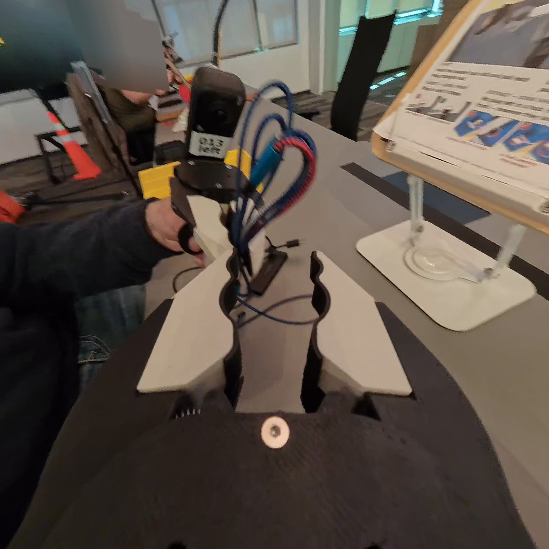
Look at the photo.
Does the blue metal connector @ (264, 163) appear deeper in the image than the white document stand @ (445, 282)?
No.
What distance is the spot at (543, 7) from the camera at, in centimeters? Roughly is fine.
About 24cm.
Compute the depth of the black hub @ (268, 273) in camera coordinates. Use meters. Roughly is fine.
About 0.42m.
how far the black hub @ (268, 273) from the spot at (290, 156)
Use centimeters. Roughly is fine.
About 59cm.
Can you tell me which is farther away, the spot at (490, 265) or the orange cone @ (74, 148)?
The orange cone @ (74, 148).
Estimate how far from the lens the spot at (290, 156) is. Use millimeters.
About 829mm.
